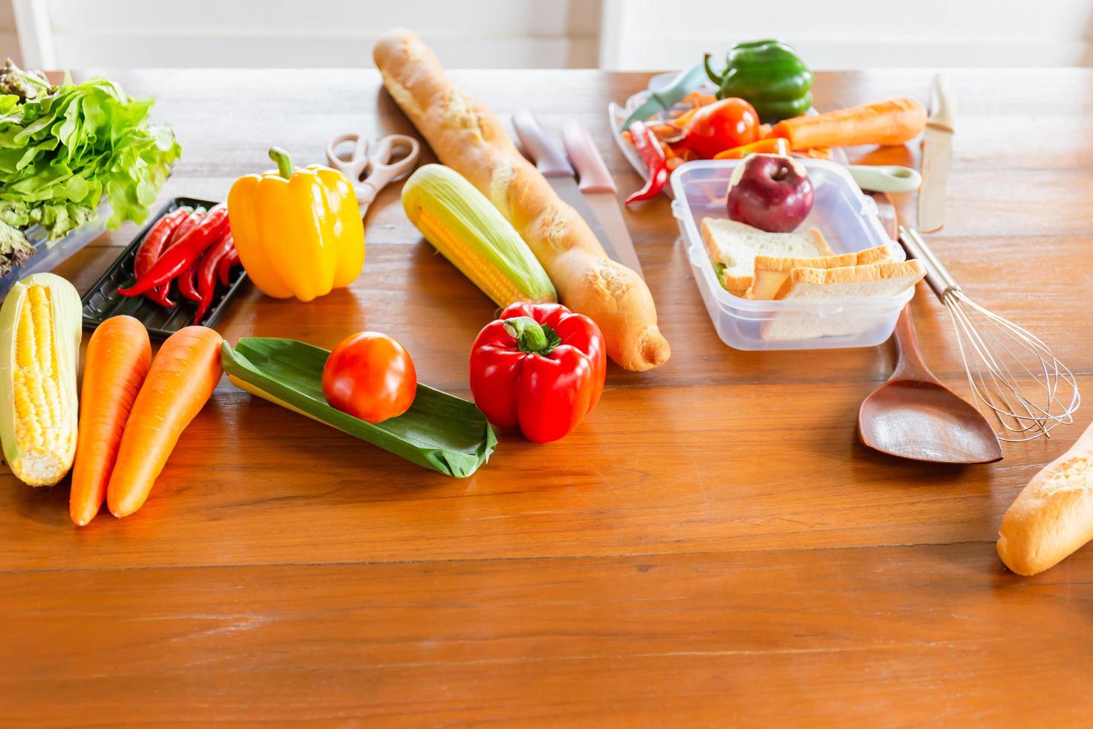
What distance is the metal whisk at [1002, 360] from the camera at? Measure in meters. Roughly 1.063 meters.
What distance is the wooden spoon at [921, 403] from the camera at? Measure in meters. Roughly 1.003 meters.
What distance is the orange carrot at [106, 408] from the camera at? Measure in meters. Roughly 0.937 meters.
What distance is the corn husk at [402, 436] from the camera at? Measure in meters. Roughly 0.955 meters.
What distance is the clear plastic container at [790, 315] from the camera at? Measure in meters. Roughly 1.046 meters.
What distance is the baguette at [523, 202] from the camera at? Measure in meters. Roughly 1.154 meters.
